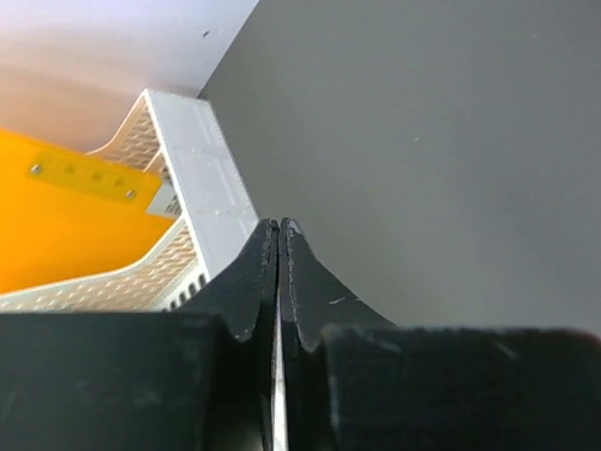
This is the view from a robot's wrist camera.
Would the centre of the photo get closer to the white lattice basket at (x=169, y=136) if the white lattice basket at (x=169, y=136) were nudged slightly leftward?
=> No.
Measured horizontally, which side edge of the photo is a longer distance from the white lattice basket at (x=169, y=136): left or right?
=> Right.
